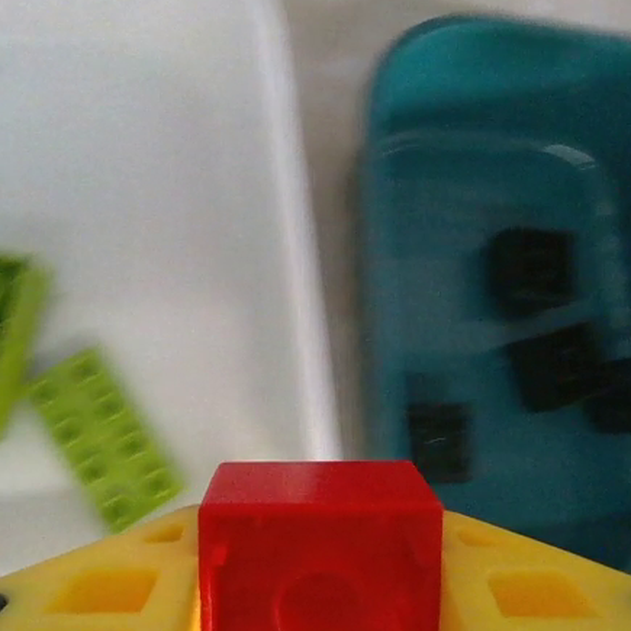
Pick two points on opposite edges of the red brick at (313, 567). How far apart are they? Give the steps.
Real span ≈ 3.0 cm
Endpoints: (199, 567), (440, 567)
Apparent span = 440 - 199 = 241 px
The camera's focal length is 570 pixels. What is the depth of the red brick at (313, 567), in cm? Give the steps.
Depth = focal length · real span / apparent span = 570 · 3.0 / 241 = 7.1 cm
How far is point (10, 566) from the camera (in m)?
0.199
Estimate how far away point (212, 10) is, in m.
0.215
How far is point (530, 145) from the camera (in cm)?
27.7
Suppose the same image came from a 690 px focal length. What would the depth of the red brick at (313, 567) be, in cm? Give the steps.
Depth = focal length · real span / apparent span = 690 · 3.0 / 241 = 8.6 cm
